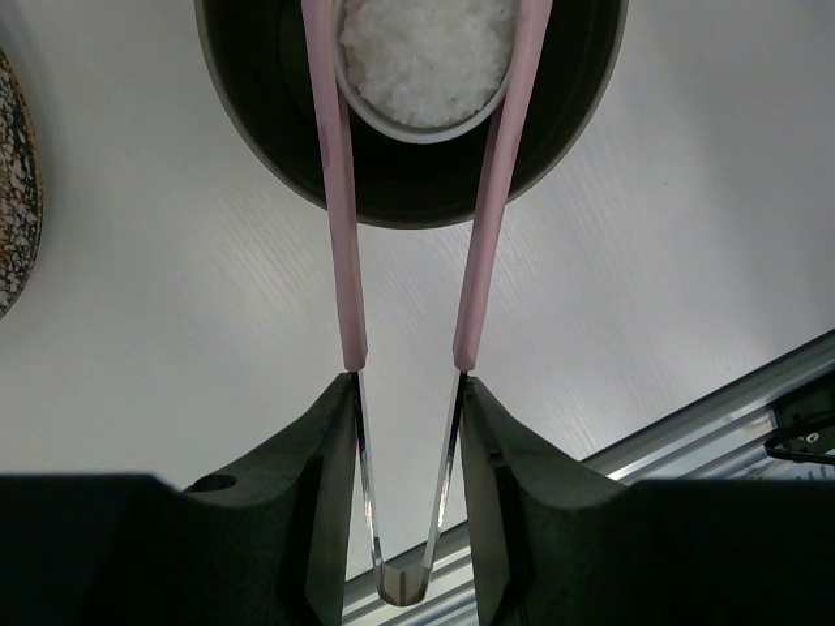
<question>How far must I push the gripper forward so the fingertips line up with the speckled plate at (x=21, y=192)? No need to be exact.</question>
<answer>5 in forward.</answer>
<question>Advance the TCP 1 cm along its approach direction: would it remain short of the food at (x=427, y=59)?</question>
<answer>yep</answer>
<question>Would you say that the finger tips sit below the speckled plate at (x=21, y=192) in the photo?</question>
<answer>Yep.</answer>
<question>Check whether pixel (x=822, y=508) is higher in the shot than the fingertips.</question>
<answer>Nope.</answer>
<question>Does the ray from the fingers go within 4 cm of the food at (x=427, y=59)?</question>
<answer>nope</answer>
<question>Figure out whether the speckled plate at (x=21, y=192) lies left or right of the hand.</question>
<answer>Hmm, left.</answer>
